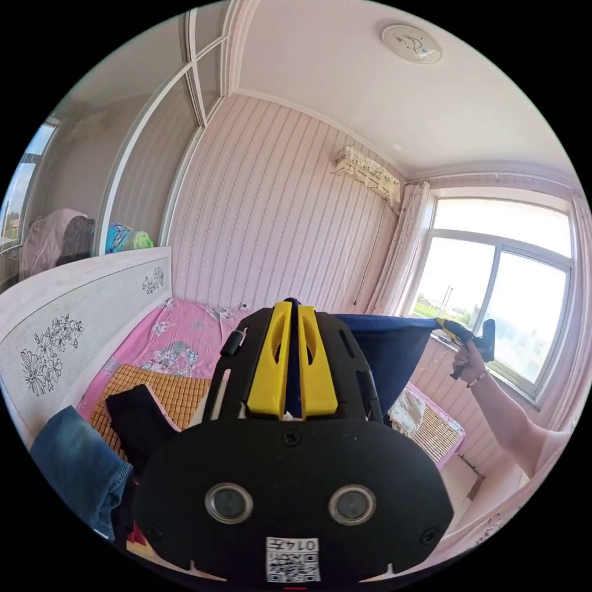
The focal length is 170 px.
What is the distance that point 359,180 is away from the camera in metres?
1.686

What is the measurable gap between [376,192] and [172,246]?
2.404m

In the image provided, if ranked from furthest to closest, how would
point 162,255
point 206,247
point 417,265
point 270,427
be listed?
point 417,265
point 206,247
point 162,255
point 270,427

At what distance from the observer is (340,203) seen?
178.4 cm

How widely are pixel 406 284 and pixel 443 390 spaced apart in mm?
1419

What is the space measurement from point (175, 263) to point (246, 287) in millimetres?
788

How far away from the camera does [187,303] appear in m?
1.521

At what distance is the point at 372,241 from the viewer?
212.0 centimetres

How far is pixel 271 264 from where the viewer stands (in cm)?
183.3

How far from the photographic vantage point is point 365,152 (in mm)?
1538

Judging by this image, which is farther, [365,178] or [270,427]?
[365,178]

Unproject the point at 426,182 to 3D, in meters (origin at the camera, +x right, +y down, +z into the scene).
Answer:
(1.648, -1.530, 1.530)

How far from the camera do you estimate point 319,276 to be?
2074 millimetres

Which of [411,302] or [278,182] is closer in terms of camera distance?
[278,182]

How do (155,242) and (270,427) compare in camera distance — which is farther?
(155,242)

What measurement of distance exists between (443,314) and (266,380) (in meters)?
2.398

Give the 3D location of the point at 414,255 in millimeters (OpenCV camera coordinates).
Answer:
(1555, -619, 1969)

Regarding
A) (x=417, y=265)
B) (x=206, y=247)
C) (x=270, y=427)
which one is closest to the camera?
(x=270, y=427)

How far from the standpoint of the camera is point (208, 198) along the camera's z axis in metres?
1.345

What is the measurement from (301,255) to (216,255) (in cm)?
91.0

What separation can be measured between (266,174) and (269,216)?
0.444 meters

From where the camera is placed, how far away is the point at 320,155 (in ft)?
4.877

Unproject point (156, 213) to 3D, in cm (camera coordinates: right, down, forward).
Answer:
(-124.5, -78.8, 111.7)
